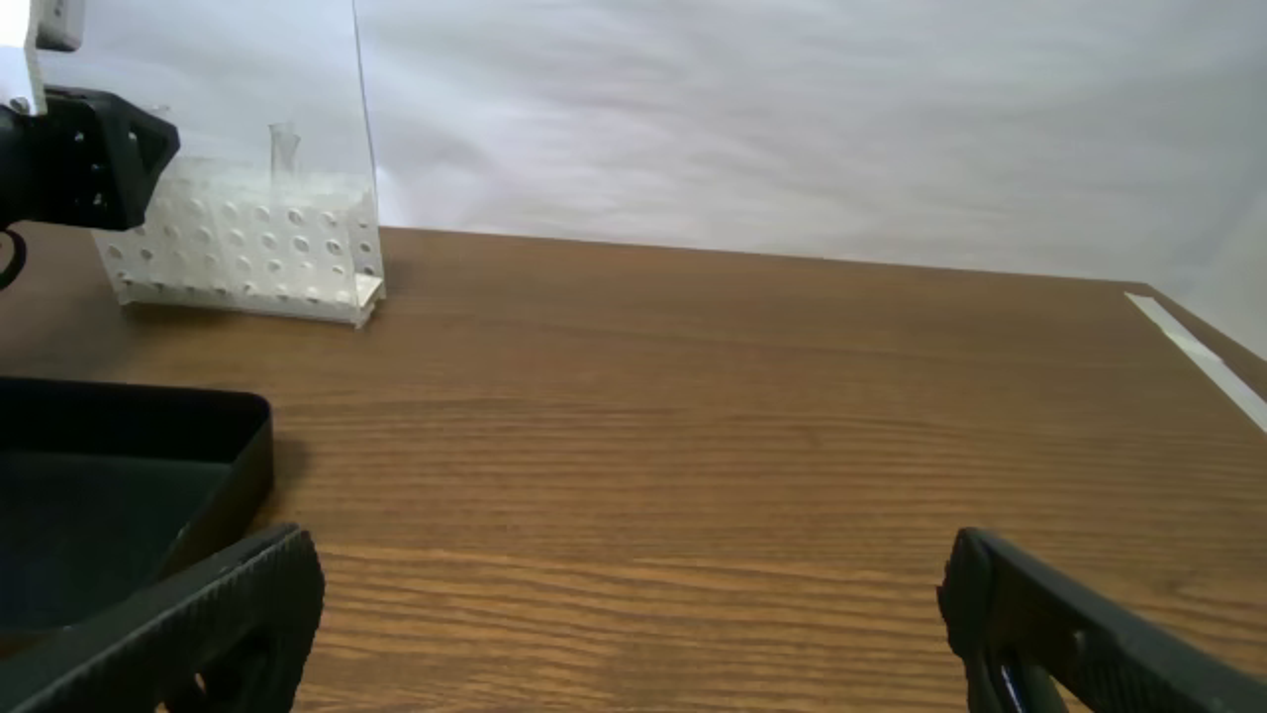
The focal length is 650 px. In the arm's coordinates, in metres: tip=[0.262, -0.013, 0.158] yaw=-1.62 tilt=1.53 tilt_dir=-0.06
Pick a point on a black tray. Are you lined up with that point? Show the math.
Black tray: at (133, 462)
Spot straight below the gripper: below the picture
Error right in the picture ≈ -0.250 m
Error up in the picture ≈ 0.188 m
Picture right, in the arm's axes = (cos(yaw), sin(yaw)) = (cos(-1.62), sin(-1.62)) = (-0.049, -0.999)
Picture up, in the arm's axes = (-sin(yaw), cos(yaw)) = (0.999, -0.049)
Move = error right * picture right + error up * picture up = -0.250 * (-0.049, -0.999) + 0.188 * (0.999, -0.049) = (0.200, 0.241) m
New position = tip + move = (0.262, -0.013) + (0.200, 0.241) = (0.462, 0.228) m
Length of the move = sqrt(0.200^2 + 0.241^2) = 0.313 m
Lined up (within 0.02 m)? 0.313 >= 0.02, so no
